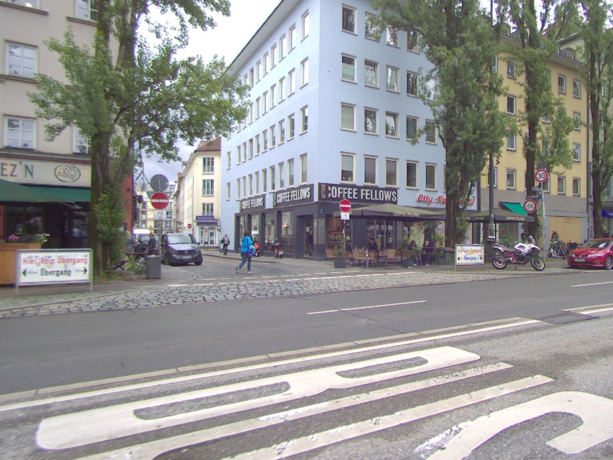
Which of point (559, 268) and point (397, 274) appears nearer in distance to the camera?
point (397, 274)

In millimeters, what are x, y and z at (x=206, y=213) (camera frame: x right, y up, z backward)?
(-12861, 2003, -55147)

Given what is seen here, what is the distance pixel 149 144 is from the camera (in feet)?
54.6

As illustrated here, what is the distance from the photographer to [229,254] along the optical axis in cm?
3326

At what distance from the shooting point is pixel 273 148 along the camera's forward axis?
3055 centimetres

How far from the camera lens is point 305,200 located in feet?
83.8

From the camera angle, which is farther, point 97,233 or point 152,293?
point 97,233

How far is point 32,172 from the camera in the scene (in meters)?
18.7

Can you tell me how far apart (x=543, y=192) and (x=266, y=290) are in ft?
103

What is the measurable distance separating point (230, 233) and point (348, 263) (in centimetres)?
2282

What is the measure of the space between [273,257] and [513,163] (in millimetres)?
20701

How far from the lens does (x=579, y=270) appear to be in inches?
632

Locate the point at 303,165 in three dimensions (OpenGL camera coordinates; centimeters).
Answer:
(-11, 380, -2575)

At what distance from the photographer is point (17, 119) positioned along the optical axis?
60.7ft

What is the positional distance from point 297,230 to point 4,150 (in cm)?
1502

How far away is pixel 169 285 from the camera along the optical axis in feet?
38.8

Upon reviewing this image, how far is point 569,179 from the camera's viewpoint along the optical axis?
1399 inches

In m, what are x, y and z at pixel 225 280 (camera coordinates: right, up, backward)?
(-2.46, -1.50, -13.06)

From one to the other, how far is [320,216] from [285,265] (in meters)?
5.85

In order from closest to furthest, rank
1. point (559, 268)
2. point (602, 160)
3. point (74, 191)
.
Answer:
point (559, 268)
point (74, 191)
point (602, 160)

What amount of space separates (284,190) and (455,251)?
563 inches

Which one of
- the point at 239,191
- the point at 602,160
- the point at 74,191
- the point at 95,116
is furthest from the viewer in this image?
the point at 239,191

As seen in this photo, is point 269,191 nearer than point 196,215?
Yes
